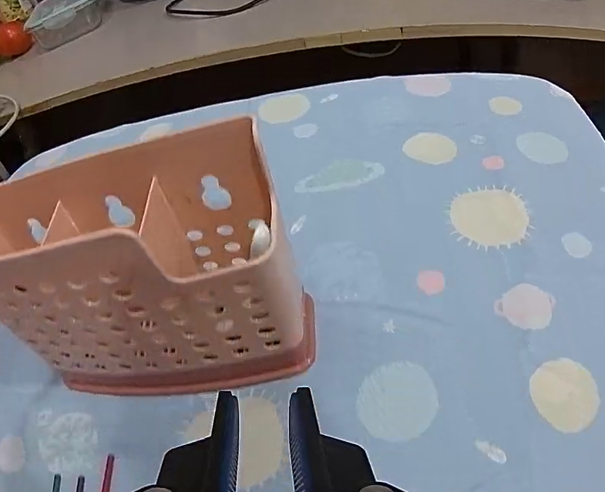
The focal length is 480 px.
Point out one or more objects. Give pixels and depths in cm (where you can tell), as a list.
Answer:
- white spoon (260,236)
- pink perforated utensil holder (136,288): 21.5 cm

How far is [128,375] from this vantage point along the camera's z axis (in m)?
0.284

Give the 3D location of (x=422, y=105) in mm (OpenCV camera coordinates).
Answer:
(120, -140, 449)

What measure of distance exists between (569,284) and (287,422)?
20.9 cm

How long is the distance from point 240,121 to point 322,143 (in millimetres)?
219

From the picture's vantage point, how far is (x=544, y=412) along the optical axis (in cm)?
23.9

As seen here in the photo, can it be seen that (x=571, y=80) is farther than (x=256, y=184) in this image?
Yes

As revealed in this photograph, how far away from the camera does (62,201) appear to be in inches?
9.93

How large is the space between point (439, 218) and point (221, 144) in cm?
18.6

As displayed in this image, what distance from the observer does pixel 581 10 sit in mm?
525

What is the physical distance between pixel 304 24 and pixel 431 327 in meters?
0.431

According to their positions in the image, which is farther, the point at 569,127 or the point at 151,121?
the point at 151,121

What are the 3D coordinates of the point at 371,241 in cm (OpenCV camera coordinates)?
(5.0, -0.3, 34.4)

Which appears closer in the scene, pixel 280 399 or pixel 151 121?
pixel 280 399

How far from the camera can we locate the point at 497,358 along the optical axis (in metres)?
0.267

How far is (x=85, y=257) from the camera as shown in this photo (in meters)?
0.196

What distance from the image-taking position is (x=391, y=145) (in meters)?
0.414

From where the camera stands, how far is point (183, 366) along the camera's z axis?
0.274 meters
